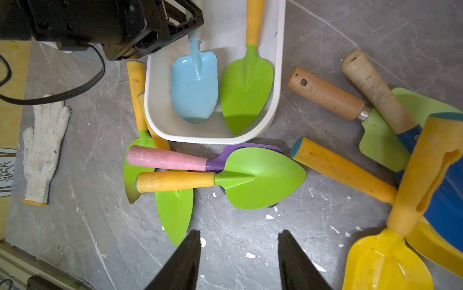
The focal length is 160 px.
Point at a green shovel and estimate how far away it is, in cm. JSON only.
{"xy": [261, 176], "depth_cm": 20.7}
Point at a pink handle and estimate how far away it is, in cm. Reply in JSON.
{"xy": [142, 156], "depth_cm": 21.0}
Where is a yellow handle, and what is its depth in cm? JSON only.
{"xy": [253, 20], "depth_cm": 20.2}
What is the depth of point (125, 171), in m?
0.280
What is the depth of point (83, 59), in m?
0.357
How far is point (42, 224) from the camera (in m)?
0.362
